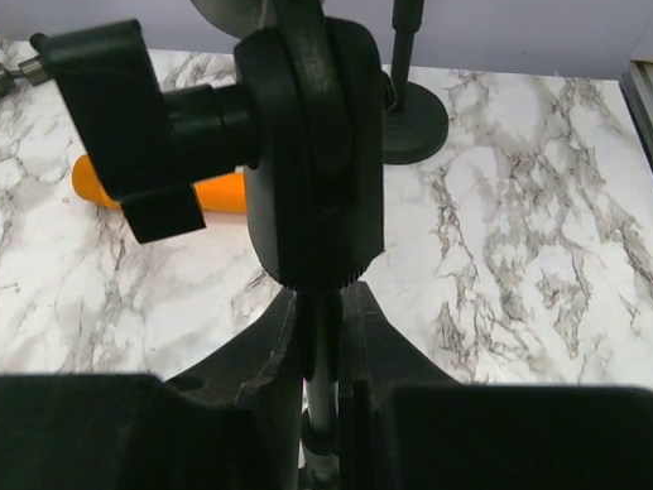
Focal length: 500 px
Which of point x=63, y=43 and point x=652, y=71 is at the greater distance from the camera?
point x=652, y=71
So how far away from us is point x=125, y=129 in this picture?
approx. 7.4cm
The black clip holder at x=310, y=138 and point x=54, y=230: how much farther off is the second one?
approx. 34.7cm
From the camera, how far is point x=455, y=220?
approx. 42.7cm
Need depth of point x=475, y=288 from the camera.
approx. 39.0cm
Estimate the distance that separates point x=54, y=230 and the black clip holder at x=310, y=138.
approx. 41.4cm
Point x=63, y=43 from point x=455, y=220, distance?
approx. 38.9cm
